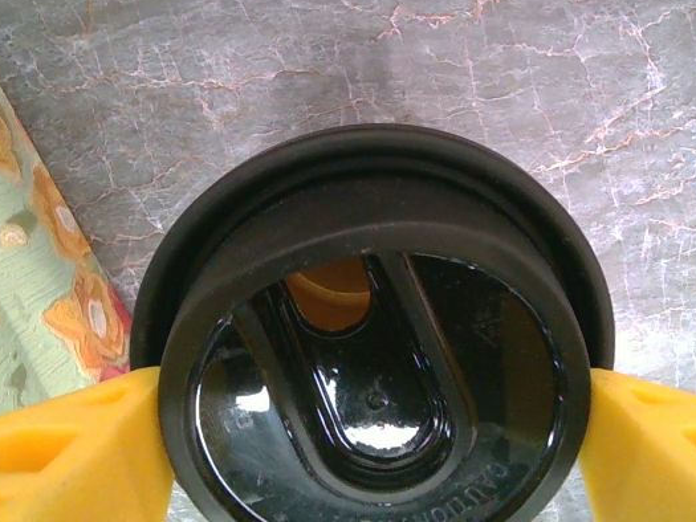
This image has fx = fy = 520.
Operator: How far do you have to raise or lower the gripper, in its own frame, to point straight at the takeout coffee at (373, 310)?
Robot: I'd say 1.7cm up.
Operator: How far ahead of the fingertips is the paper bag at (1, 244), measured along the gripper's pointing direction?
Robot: The paper bag at (1, 244): 6.4cm.
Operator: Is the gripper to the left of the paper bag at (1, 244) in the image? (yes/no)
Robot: no
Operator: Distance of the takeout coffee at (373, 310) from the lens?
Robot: Maybe 8.8cm.
